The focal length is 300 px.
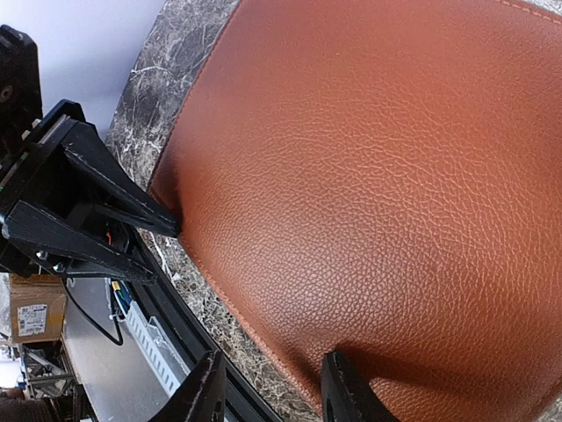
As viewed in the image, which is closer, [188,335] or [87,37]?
[188,335]

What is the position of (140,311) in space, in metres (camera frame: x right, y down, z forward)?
(-0.175, 0.131, 0.356)

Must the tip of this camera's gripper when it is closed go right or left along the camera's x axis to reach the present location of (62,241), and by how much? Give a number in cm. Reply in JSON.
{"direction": "left", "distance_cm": 9.9}

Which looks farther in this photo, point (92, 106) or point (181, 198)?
point (92, 106)

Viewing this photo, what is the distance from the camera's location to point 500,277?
0.226 feet

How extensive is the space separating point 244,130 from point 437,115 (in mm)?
85

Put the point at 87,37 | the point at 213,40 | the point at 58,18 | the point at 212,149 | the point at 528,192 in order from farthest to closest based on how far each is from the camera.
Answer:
the point at 87,37, the point at 58,18, the point at 213,40, the point at 212,149, the point at 528,192

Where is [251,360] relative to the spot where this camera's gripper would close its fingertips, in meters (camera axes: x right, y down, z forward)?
(-0.018, 0.074, 0.139)

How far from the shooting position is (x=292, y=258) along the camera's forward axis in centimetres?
11.3

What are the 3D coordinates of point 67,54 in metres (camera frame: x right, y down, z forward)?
(-0.387, -0.294, 0.421)

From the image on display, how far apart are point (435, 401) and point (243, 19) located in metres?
0.202

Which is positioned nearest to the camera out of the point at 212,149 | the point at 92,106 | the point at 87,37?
the point at 212,149

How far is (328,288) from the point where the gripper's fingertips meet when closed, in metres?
0.033

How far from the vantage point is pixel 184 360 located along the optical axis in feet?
0.950

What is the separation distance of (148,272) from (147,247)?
23.7 centimetres

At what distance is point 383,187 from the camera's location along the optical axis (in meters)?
0.095

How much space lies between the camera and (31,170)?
12.0 centimetres

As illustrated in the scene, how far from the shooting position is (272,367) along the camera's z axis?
0.716ft

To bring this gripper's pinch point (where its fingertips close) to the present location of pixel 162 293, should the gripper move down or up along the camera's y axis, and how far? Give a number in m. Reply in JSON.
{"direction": "down", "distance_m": 0.042}

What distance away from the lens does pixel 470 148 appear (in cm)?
7.9

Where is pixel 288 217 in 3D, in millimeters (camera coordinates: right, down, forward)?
(6, 2, 116)

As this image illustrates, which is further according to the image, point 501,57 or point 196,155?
point 196,155

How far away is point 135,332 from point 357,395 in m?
0.379

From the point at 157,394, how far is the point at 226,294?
0.299 metres

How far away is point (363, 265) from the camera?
9.6 centimetres

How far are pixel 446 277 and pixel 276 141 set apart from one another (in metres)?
0.084

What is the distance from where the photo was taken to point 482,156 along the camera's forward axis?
0.076 m
